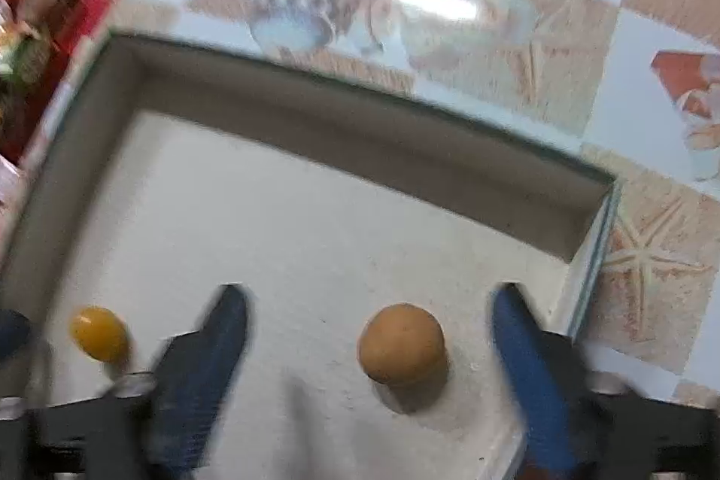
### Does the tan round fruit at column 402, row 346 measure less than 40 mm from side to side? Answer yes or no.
Yes

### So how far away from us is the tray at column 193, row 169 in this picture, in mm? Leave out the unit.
182

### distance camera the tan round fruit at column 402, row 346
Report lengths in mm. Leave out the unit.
122

